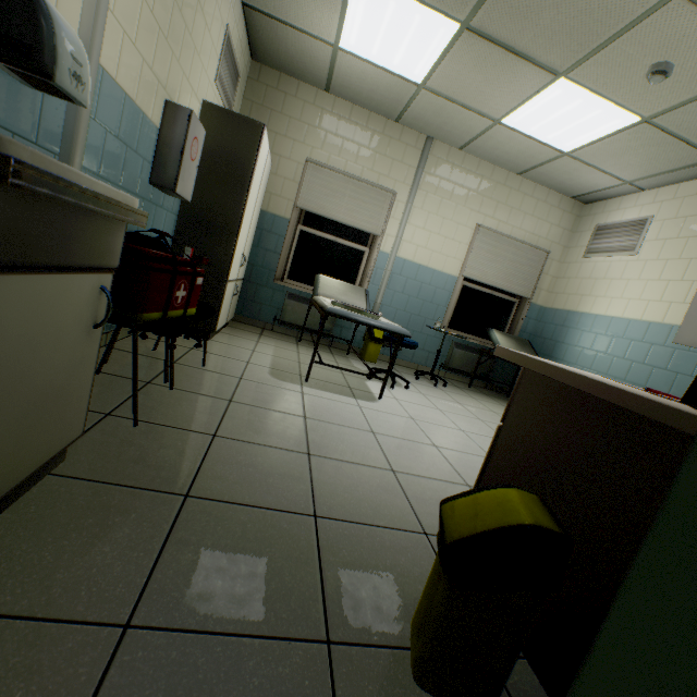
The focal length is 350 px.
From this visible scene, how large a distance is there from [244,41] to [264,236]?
212 centimetres

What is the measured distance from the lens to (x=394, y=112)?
181 inches

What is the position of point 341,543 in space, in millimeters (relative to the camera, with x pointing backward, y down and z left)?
(-1307, 733, 27)

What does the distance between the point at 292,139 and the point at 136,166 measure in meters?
2.92

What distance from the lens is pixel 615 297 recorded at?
4613mm

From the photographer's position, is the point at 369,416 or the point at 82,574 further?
the point at 369,416

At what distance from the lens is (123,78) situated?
1943 millimetres

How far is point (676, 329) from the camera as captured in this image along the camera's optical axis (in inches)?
150

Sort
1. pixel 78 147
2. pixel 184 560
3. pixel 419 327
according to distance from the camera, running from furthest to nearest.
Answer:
pixel 419 327
pixel 78 147
pixel 184 560

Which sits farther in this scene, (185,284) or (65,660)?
(185,284)

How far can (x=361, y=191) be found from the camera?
16.2 feet

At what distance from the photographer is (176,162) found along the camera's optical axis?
2.57m

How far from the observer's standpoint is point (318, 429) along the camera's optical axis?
225 centimetres

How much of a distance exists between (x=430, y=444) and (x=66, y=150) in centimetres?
270

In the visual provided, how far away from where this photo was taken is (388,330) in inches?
120

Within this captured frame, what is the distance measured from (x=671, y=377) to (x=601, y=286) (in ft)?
5.30

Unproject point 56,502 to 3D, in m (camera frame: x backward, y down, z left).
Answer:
(-1.10, 0.49, 0.93)

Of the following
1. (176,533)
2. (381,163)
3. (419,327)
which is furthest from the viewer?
(419,327)

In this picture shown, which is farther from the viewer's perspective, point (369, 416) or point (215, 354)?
point (215, 354)

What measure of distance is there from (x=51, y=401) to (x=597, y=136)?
5190mm

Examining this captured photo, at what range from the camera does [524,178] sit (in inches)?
208

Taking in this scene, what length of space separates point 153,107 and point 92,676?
9.57 feet

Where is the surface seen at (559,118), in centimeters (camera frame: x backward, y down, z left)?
(-371, -245, -225)
